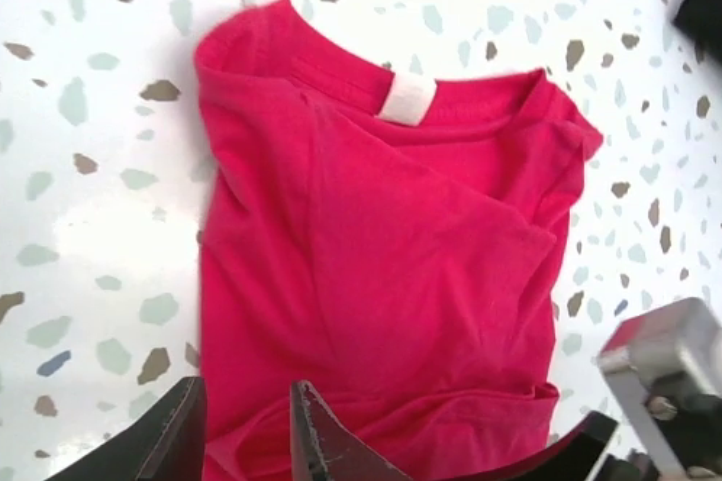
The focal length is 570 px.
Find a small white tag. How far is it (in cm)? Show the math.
Pixel: (411, 96)
Endpoints: (398, 122), (418, 76)
Apparent size = sqrt((418 - 398)^2 + (122 - 76)^2) = 50 px
Real size ≈ 2.6 cm
Distance = focal length * real size / apparent size = 570 * 2.6 / 50 = 29.6 cm
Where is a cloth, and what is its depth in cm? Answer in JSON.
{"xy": [382, 257], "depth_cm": 31.2}
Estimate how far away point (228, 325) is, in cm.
28.4
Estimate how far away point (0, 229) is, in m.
0.249
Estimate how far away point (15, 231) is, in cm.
25.1
